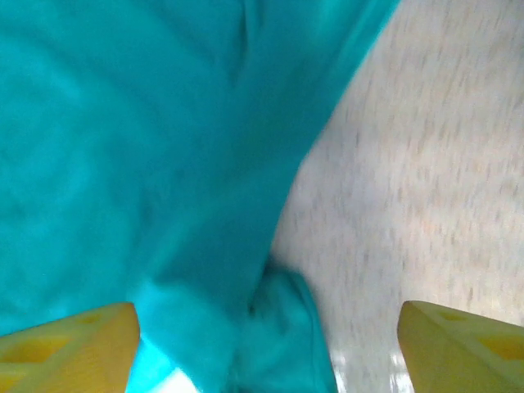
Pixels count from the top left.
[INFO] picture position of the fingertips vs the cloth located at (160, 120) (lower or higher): lower
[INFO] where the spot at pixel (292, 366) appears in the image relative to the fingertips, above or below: below
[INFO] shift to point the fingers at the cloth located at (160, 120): left: 73 millimeters and up: 23 millimeters
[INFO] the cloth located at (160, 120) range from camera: 222 millimeters
